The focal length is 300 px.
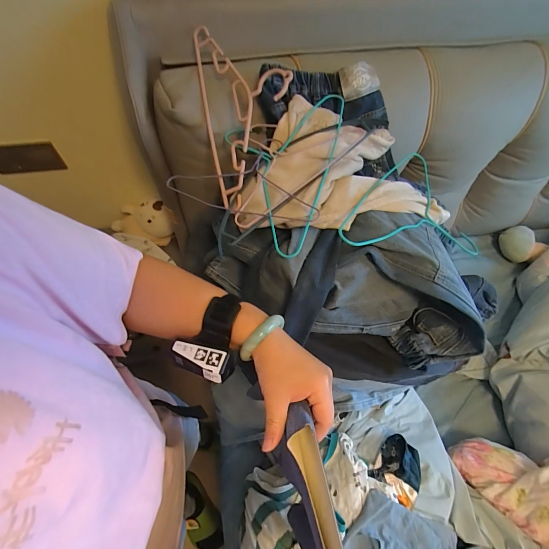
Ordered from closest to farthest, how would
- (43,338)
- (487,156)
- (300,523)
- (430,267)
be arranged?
1. (43,338)
2. (430,267)
3. (300,523)
4. (487,156)

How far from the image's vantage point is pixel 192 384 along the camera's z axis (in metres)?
1.191

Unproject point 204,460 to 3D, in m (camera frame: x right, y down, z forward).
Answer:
(-0.260, 0.701, 1.177)

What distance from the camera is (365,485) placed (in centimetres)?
63.0

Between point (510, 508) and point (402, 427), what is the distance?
23.6cm

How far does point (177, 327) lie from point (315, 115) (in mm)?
459

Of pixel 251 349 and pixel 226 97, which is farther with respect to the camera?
pixel 226 97

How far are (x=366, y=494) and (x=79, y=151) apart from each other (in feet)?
3.490

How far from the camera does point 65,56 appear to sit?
0.607 meters

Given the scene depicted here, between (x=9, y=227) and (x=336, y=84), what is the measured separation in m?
0.585

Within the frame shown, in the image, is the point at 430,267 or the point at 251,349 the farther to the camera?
the point at 430,267

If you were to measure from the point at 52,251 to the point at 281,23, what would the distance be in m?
0.580

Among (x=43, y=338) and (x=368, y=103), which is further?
(x=368, y=103)

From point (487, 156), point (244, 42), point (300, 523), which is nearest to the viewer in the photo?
point (300, 523)

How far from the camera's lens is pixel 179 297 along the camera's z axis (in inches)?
13.94

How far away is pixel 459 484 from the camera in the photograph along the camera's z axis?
25.78 inches

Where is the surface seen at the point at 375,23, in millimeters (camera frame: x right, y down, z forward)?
(213, -524, 611)

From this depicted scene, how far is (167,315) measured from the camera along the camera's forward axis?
0.358 metres

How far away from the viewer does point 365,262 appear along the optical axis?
480mm

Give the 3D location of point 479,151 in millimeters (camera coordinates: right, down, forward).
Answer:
(538, -321, 762)

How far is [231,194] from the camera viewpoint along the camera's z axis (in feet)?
1.722

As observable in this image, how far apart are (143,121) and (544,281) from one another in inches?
46.80

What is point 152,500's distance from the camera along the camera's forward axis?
0.929 ft
